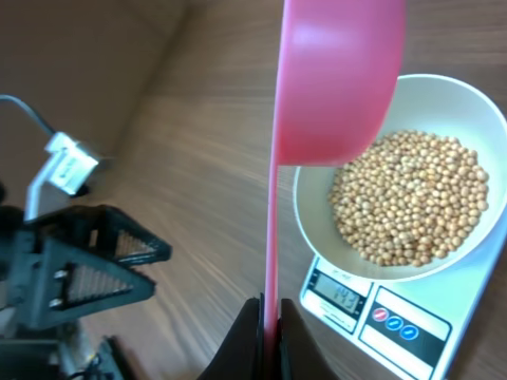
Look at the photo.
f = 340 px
The bowl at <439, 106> is on the left or the right of the end effector?
I'm going with right.

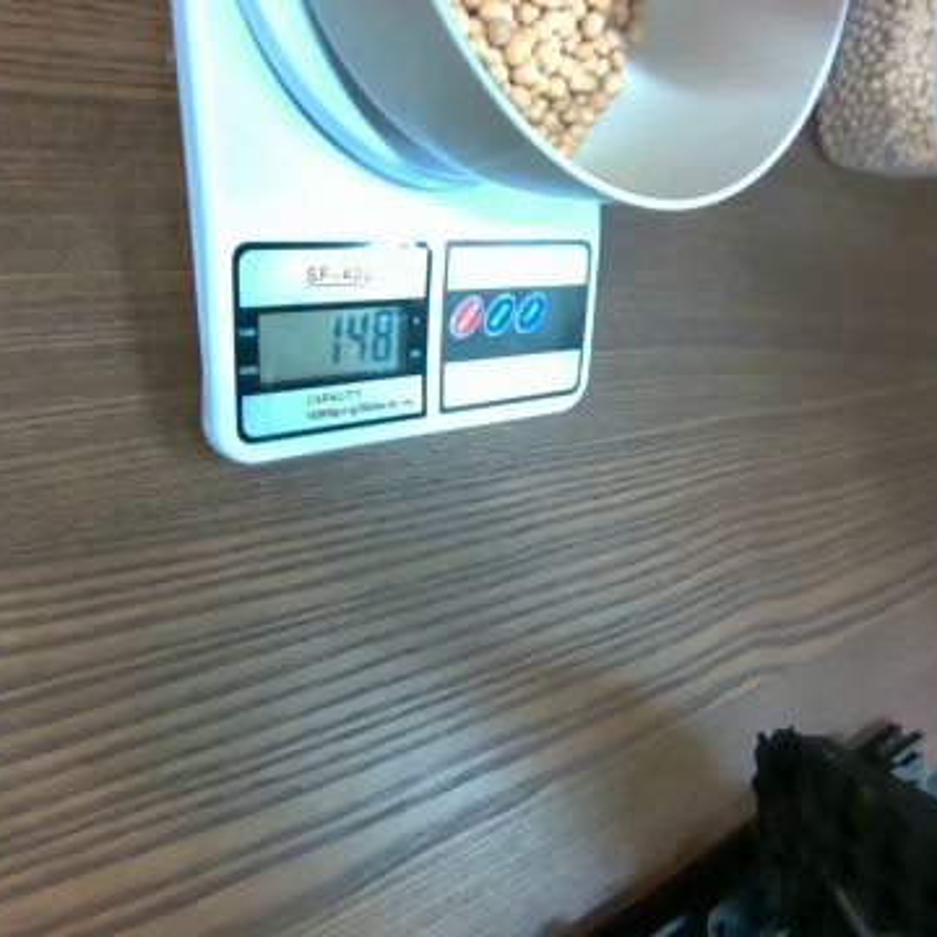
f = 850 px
The bowl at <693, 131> is on the left or the right of the end effector?
I'm going with right.

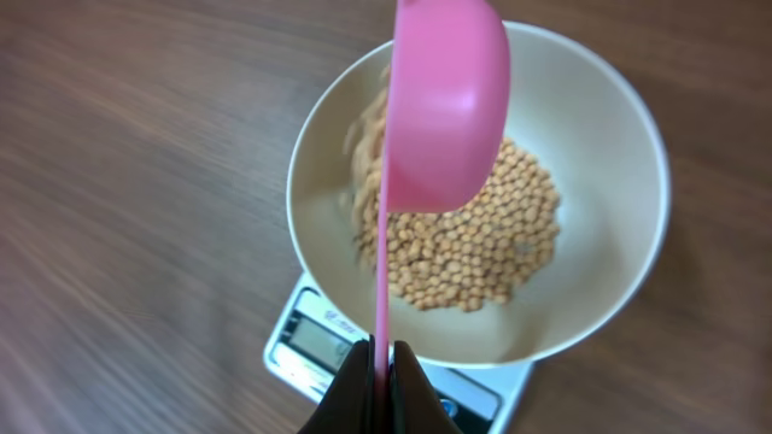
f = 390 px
The scoop at <449, 86> is on the left or the right of the end effector?
I'm going with right.

